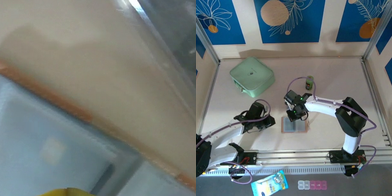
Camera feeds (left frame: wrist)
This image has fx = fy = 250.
1. Compute the depth of the spot at x=165, y=26 in camera coordinates. Answer in a sentence.
In this image, the depth of the spot at x=165, y=26 is roughly 0.100 metres.
2. what is distance between the spot at x=158, y=193 and the spot at x=25, y=182
Answer in a sentence.
Measured in 3D, the distance from the spot at x=158, y=193 to the spot at x=25, y=182 is 0.058 metres.
3. camera to the spot at x=155, y=96 distance pls
Answer in a sentence.
The spot at x=155, y=96 is at a depth of 0.106 metres.
4. I want to know how far the spot at x=25, y=182 is from the camera. Answer in a sentence.
The spot at x=25, y=182 has a depth from the camera of 0.111 metres.
5. From the viewpoint of this shot, is the spot at x=158, y=193 under 0.2 metres away? Reply YES or NO.
YES
